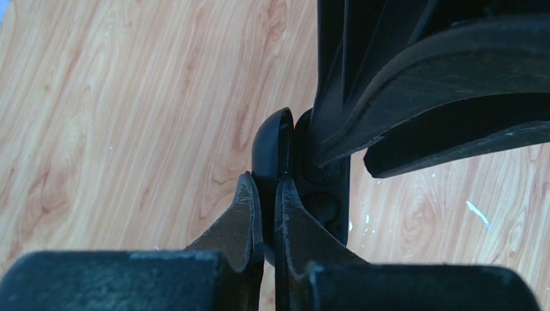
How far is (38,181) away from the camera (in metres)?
0.407

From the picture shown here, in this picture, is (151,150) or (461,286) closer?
(461,286)

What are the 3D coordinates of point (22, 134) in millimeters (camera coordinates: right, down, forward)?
(-297, -25, 417)

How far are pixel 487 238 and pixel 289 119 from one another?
0.305 m

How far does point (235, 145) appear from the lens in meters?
0.387

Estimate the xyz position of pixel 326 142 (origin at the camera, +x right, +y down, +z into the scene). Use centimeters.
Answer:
(1.7, -0.4, 12.0)

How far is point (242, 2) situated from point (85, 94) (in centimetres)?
21.2

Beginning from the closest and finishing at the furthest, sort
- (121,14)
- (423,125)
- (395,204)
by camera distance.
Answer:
(423,125), (395,204), (121,14)

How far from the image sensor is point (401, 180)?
0.363 metres

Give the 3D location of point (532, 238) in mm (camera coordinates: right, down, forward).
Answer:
(245, 79, 343)

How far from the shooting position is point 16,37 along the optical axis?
434 millimetres

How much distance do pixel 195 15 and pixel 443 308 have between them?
1.419 feet

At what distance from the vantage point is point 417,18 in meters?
0.077

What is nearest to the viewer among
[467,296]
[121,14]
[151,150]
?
[467,296]

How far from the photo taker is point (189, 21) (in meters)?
0.412

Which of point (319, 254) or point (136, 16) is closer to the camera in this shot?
point (319, 254)

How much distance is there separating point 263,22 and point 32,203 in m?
0.333

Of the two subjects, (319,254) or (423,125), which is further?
(423,125)

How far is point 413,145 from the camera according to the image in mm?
123

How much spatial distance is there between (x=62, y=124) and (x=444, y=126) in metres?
0.427

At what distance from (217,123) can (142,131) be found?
0.086 meters

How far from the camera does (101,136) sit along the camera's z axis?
0.406m

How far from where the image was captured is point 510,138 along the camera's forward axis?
0.301ft
